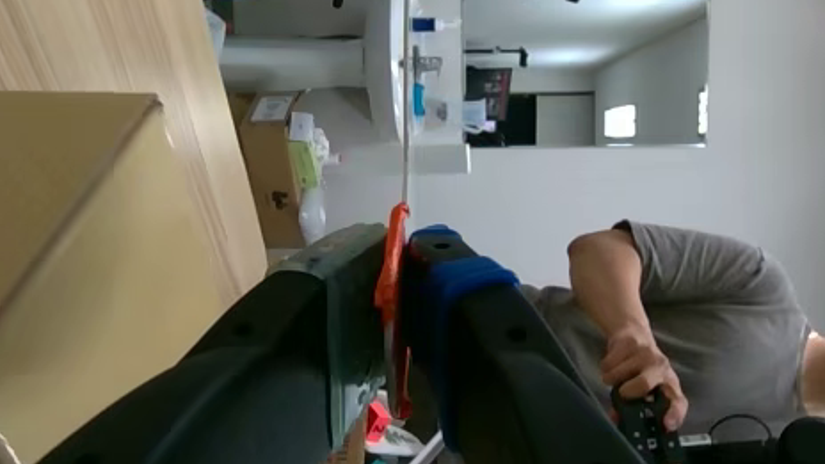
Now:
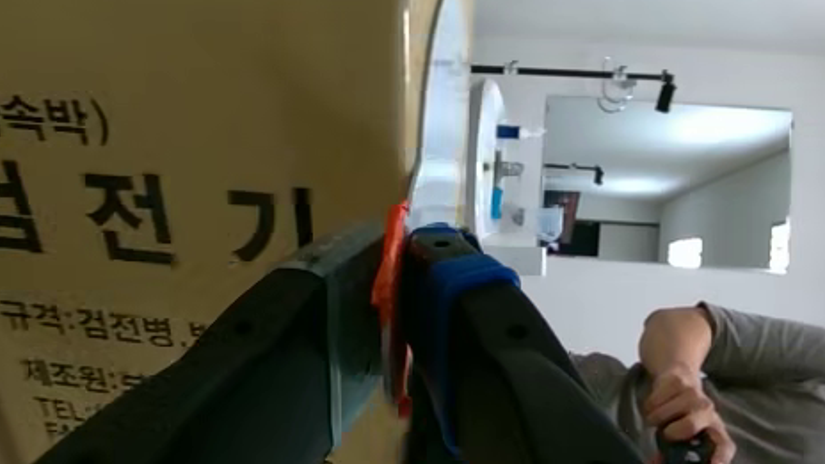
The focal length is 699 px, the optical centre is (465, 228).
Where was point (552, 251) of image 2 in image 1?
[476, 145]
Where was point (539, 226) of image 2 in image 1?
[463, 120]
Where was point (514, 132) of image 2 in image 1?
[430, 24]
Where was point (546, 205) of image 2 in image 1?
[468, 97]
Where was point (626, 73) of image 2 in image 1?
out of view
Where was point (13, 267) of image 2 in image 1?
out of view
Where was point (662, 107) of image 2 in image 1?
out of view
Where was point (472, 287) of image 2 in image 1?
on the gripper
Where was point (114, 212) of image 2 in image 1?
out of view
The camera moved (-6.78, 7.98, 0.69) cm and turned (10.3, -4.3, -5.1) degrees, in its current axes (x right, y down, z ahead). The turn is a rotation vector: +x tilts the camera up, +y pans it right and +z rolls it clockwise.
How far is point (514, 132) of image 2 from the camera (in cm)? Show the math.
Match in image 1: (430, 24)
Lens distortion: small
Without the rotation = (430, 24) rotated by (-10.3, 4.3, 5.1) degrees = (495, 155)
Shift in y = 155 - 132 = 23 px
Pixels from centre = 155 - 228 = -73 px
Depth = (focal length * move down - pixels from centre * move ahead) / shift = (699 * 7.98 - (-73) * 0.69) / 23 = (5578.02 - (-50.37)) / 23 = 5628.39 / 23 = 244.7 cm
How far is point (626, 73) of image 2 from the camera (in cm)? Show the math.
Match in image 1: out of view, so can't triangulate
Estimated depth ≈ 182.6 cm
